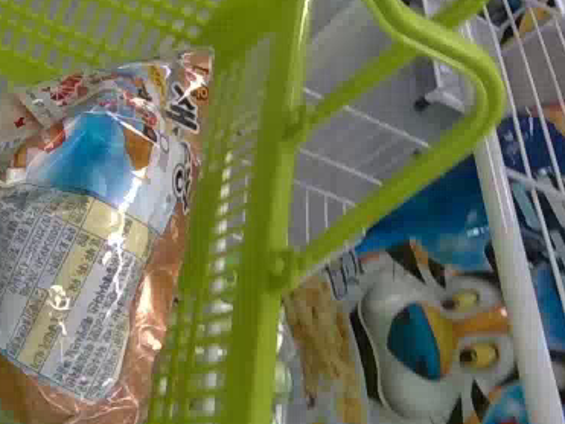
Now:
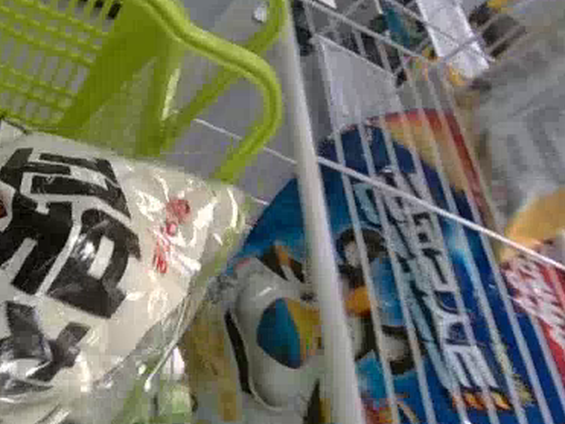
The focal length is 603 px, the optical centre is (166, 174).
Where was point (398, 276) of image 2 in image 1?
[563, 293]
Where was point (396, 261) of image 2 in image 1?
[561, 275]
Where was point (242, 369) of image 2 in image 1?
[370, 375]
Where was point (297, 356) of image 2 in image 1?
[436, 368]
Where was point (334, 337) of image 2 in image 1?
[540, 398]
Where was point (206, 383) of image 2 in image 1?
[326, 383]
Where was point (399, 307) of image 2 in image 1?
out of view
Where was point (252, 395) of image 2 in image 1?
[381, 404]
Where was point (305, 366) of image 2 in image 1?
[444, 381]
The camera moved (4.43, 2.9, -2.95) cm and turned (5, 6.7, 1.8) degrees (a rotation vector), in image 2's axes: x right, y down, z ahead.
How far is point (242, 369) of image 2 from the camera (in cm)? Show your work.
In image 1: (370, 375)
Lens distortion: small
With the camera's turn undone = (370, 375) rotated by (-5, -6.7, -1.8) degrees = (306, 422)
Shift in x = 306 − 242 = 64 px
Pixels from centre = 306 − 166 = 140 px
Depth = (focal length × move right − pixels from centre × move ahead) ÷ shift = (603 × 4.43 − 140 × (-2.95)) ÷ 64 = (2671.29 − (-413)) ÷ 64 = 3084.29 ÷ 64 = 48.2 cm
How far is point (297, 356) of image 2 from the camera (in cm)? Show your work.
In image 1: (436, 368)
Lens distortion: small
With the camera's turn undone = (436, 368) rotated by (-5, -6.7, -1.8) degrees = (369, 410)
Shift in x = 369 − 297 = 72 px
Pixels from centre = 369 − 166 = 203 px
Depth = (focal length × move right − pixels from centre × move ahead) ÷ shift = (603 × 4.43 − 203 × (-2.95)) ÷ 72 = (2671.29 − (-598.85)) ÷ 72 = 3270.14 ÷ 72 = 45.4 cm
